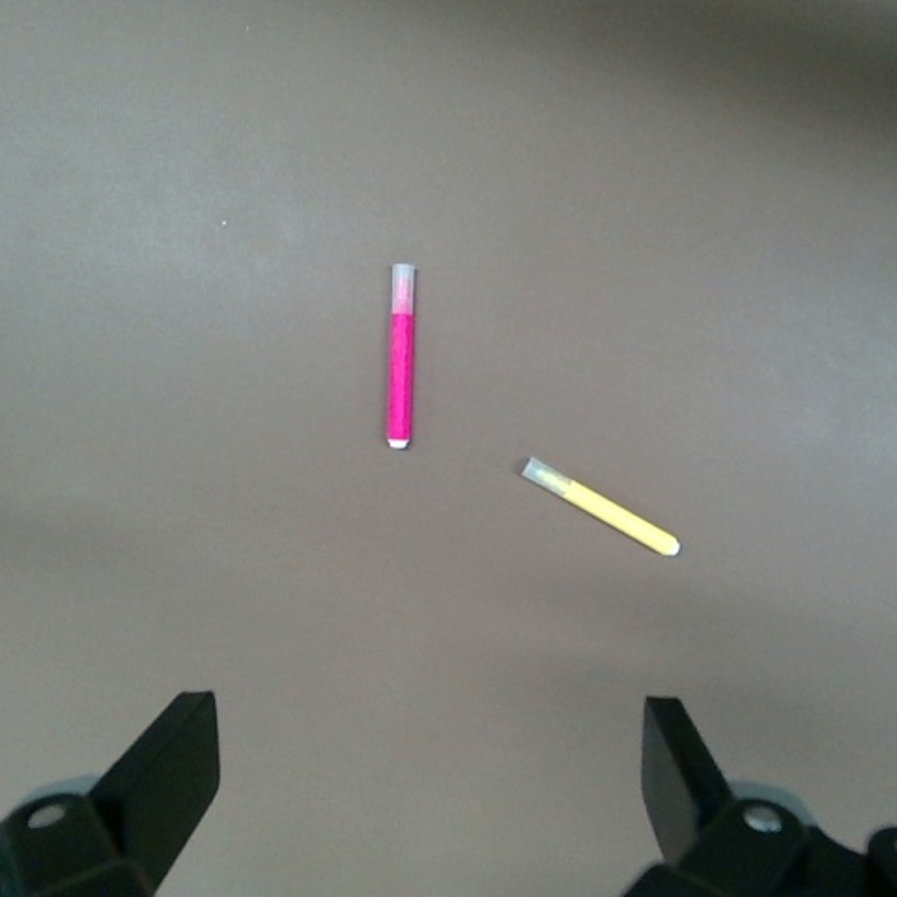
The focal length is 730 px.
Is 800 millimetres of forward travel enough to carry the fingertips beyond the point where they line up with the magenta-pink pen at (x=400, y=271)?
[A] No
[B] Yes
B
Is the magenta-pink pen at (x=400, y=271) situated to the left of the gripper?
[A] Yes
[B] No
A
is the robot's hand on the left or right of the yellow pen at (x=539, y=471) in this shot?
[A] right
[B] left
B
